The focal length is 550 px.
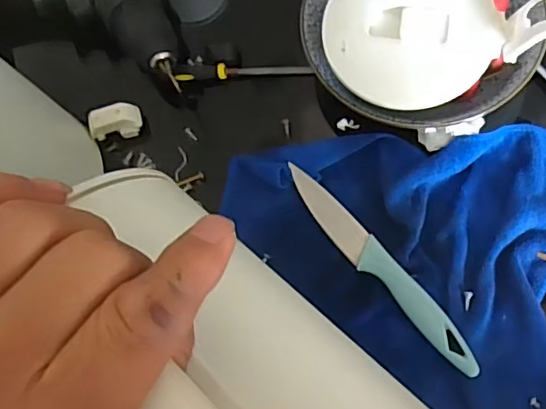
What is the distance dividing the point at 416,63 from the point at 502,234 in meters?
0.131

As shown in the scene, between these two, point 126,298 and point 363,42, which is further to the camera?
point 363,42

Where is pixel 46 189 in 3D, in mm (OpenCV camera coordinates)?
(-73, -4, 205)

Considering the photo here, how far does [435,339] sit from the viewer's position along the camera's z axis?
13.51 inches

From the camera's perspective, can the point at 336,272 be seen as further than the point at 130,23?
No

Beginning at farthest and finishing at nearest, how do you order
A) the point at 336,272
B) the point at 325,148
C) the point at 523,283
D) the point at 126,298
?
the point at 325,148 > the point at 336,272 > the point at 523,283 > the point at 126,298

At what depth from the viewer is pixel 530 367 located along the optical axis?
1.075 feet

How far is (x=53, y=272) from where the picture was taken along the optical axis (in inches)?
6.80

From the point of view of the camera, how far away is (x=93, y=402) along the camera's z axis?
0.158m

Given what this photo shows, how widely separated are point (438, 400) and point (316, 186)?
17.1 cm

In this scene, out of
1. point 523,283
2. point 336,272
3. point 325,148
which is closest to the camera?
point 523,283

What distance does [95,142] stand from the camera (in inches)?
17.94

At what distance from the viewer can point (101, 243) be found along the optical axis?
179 millimetres

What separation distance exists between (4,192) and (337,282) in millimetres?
234

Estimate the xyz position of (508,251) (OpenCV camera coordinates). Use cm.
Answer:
(16.2, 3.2, 35.3)

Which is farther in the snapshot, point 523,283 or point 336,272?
point 336,272

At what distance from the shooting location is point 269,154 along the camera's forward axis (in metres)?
0.421

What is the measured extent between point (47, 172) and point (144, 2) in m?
0.147

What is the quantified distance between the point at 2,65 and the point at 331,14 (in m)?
0.214

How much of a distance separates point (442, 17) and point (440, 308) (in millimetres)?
197

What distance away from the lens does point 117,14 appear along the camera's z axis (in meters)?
0.447

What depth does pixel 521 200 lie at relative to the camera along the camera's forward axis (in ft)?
1.194

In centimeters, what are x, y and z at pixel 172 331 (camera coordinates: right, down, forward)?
(-2.8, 3.8, 17.0)
